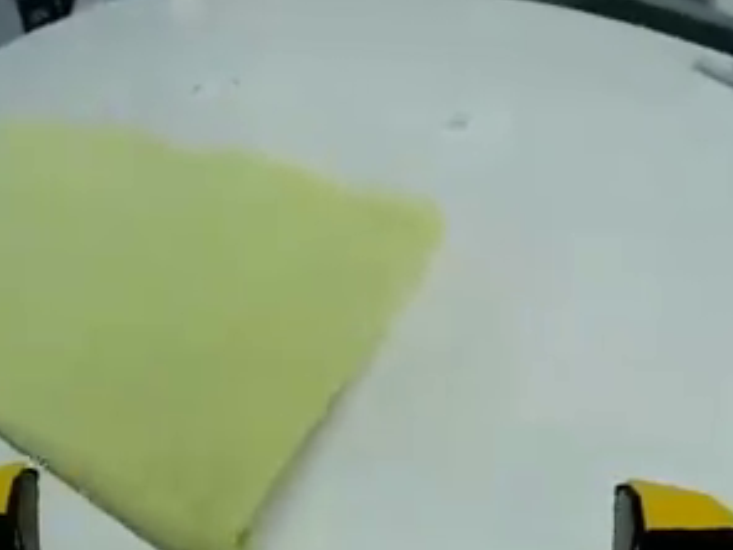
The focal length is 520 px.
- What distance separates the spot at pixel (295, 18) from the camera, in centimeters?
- about 62.8 cm
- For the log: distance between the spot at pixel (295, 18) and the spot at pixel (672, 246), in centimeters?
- about 54.6 cm
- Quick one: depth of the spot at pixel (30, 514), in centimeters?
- about 8.5 cm
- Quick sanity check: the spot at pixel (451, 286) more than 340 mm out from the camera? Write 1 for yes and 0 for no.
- 0
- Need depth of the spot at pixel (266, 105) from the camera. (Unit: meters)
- about 0.407 m
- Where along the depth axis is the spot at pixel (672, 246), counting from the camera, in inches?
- about 11.3 in
